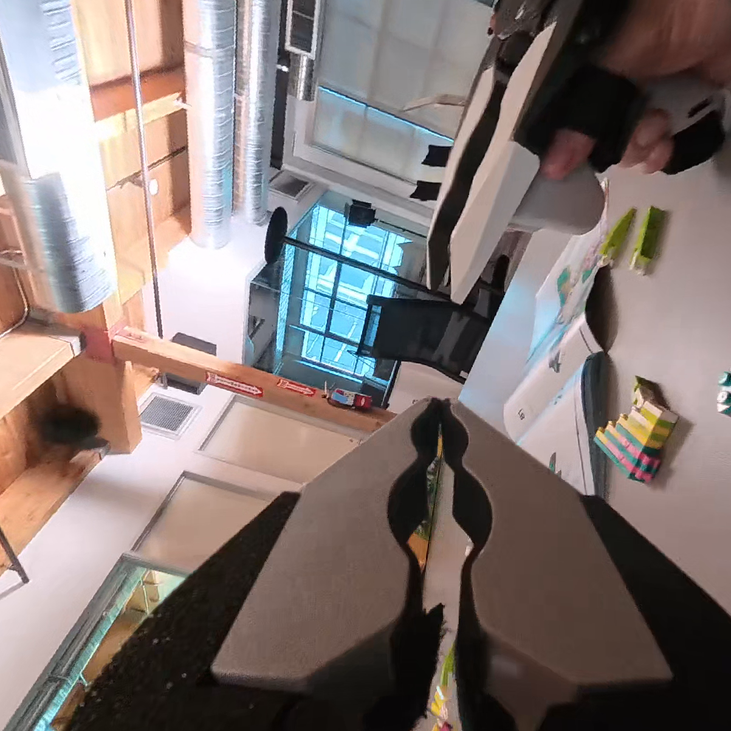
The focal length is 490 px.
Compute the depth of the spot at (129, 69) in camera coordinates. Reply in plain English.
Answer:
It's 471 centimetres away.
How much is the distance from the spot at (15, 370) to the spot at (475, 516)? Reply in plain English.
Answer:
I'd say 426 centimetres.
Depth of the spot at (113, 389) from the viewer? Reply in plain English.
Answer:
446 centimetres, roughly.
Would the spot at (475, 516) be more than 16 centimetres from the camera in this shot?
Answer:
no
Who is nearer to the camera, the spot at (116, 381) or the spot at (54, 680)? Reply in plain English.
Answer:
Going with the spot at (54, 680).
Based on this photo, what's the distance between the spot at (116, 381) and the spot at (129, 69)? Reply in plain English.
Answer:
I'd say 247 centimetres.
How far does the spot at (15, 370) lie from the point of view of this shot? Reply in plain English.
Answer:
The spot at (15, 370) sits about 369 centimetres away.
Could you tell me how far apart the spot at (113, 389) and the spot at (54, 680) really are? Reply in plain English.
Answer:
Just about 221 centimetres.
